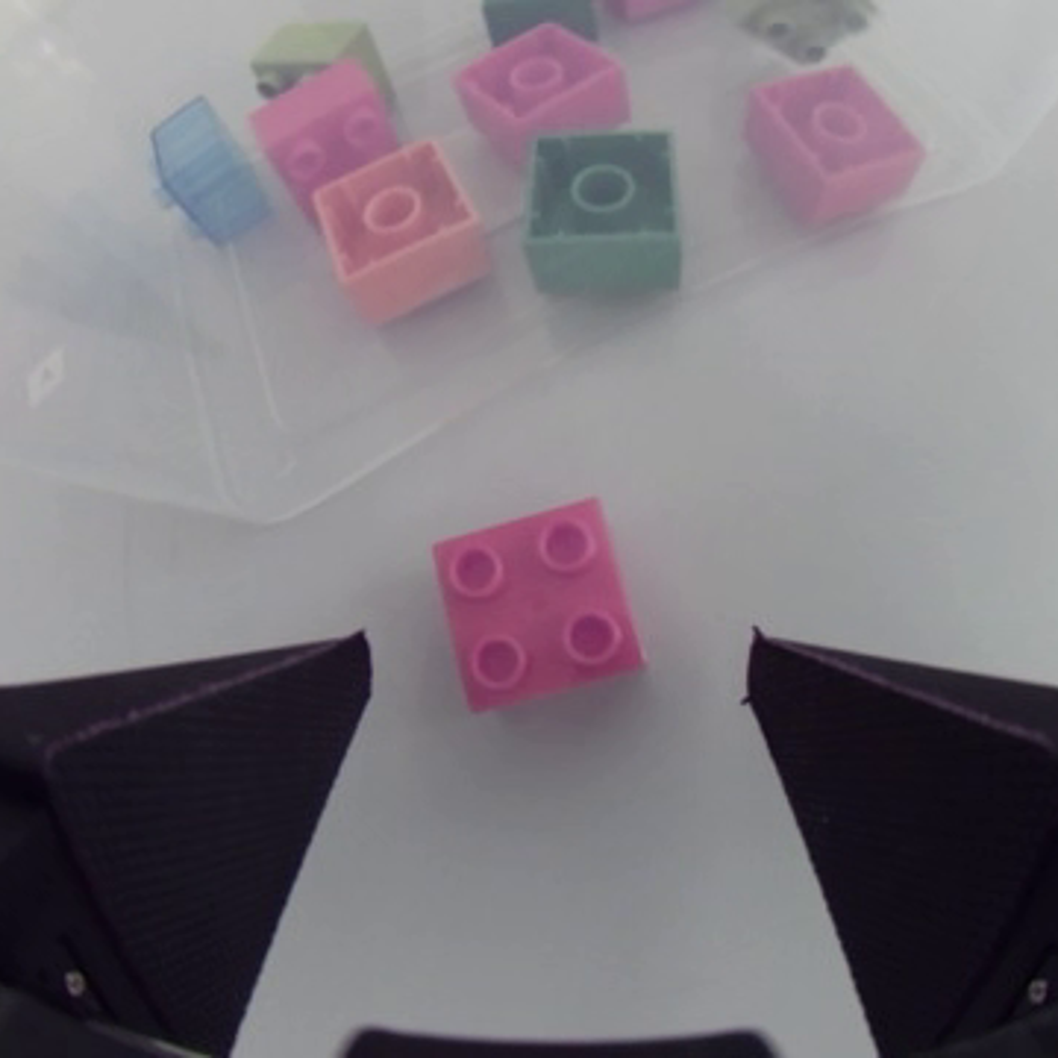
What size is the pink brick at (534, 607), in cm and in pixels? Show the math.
Real size ≈ 3.1 cm
Endpoints: (510, 521), (559, 693)
Apparent size = √((559 - 510)² + (693 - 521)²) = 179 px
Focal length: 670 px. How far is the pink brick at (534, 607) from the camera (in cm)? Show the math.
Distance = focal length × real size / apparent size = 670 × 3.1 / 179 = 11.6 cm
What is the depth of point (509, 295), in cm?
15.2
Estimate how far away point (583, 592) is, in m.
0.112
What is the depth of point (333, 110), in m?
0.136
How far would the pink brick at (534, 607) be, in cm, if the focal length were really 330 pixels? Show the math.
Distance = focal length × real size / apparent size = 330 × 3.1 / 179 = 5.7 cm
